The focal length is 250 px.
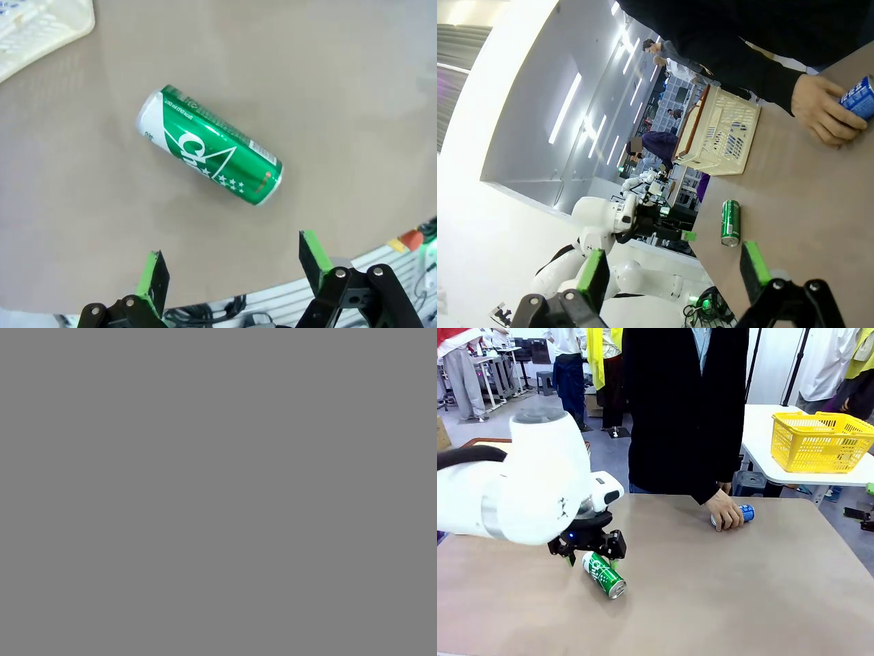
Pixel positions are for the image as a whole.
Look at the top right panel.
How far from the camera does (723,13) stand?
48.1 cm

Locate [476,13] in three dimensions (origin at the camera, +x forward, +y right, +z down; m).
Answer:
(2.055, -2.101, -1.818)

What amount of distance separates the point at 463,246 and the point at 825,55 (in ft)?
6.91

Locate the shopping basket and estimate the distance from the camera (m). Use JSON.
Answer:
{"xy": [720, 133], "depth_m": 0.760}

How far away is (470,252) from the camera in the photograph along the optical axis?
1324mm

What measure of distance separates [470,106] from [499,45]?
0.61 meters

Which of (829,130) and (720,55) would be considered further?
(720,55)

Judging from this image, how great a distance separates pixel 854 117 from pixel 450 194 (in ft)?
6.92

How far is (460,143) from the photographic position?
1623mm

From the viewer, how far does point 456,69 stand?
199.8cm

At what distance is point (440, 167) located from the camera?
1433mm

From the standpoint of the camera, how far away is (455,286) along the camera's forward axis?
125.8 cm

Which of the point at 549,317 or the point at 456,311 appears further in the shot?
the point at 456,311

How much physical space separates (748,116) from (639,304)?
3.587ft

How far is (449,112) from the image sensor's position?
1.93 metres

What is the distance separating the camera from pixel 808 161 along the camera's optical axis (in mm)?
479

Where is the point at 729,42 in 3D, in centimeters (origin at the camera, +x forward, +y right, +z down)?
(46.6, 15.2, -24.8)

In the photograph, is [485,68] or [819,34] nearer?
[819,34]
